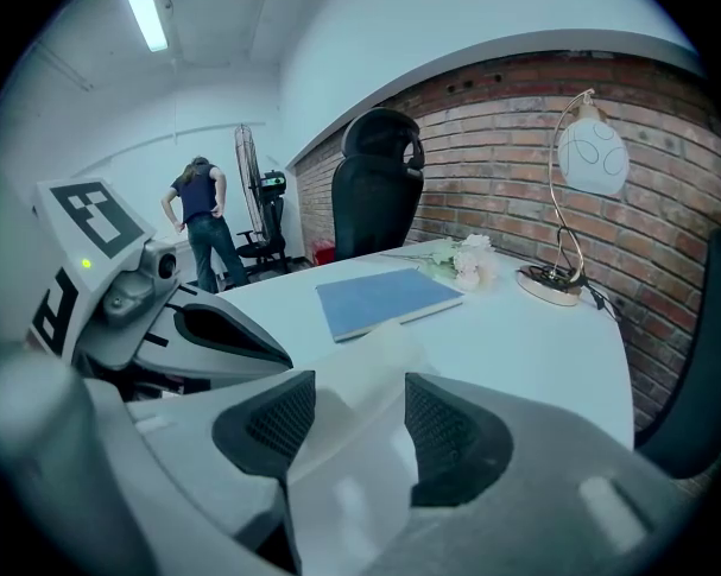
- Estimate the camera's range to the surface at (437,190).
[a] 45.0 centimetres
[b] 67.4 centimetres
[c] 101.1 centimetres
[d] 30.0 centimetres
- [b] 67.4 centimetres
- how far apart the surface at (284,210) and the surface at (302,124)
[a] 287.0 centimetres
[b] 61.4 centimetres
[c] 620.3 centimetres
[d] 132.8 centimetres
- [d] 132.8 centimetres
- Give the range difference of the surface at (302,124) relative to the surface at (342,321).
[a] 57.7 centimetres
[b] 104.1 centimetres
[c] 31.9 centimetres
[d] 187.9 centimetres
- [b] 104.1 centimetres
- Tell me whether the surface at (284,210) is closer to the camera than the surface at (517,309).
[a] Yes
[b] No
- [b] No
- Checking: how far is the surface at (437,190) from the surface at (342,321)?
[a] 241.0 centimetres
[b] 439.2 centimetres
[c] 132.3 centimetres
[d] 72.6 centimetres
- [d] 72.6 centimetres
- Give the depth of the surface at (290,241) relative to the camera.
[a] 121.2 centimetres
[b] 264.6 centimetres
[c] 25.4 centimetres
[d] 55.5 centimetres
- [b] 264.6 centimetres
